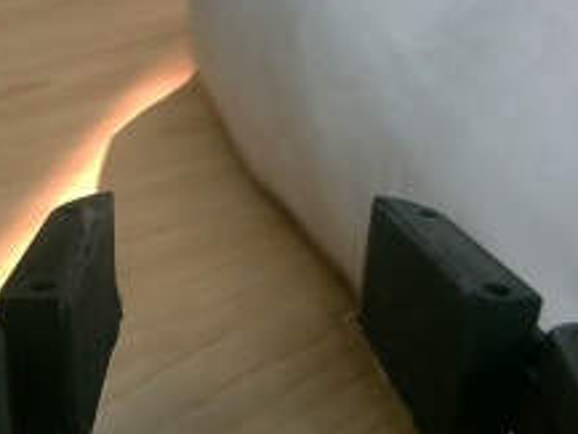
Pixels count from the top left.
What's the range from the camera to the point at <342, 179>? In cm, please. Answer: approximately 18.3 cm
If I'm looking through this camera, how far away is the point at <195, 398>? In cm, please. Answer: approximately 15.0 cm
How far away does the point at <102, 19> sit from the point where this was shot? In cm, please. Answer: approximately 27.9 cm
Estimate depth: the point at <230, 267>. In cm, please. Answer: approximately 18.1 cm
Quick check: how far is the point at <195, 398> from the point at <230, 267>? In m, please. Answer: approximately 0.045 m
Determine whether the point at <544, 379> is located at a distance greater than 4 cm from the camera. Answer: yes
